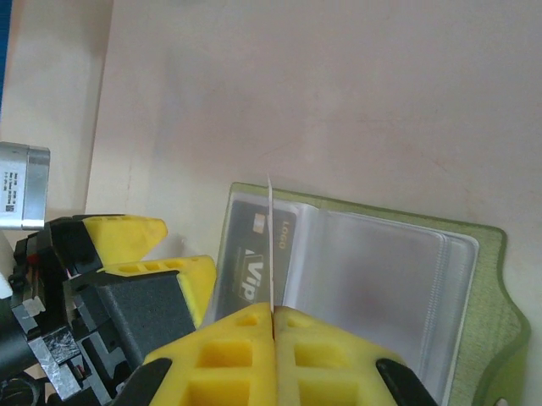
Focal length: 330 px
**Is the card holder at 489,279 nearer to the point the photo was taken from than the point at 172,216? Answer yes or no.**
Yes.

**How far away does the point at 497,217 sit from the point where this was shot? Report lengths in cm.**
12.2 cm.

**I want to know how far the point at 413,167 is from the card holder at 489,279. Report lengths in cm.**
5.4 cm.

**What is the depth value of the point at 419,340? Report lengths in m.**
0.138 m.

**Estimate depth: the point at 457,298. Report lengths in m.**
0.129 m.

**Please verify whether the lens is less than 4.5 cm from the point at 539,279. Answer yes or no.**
No.

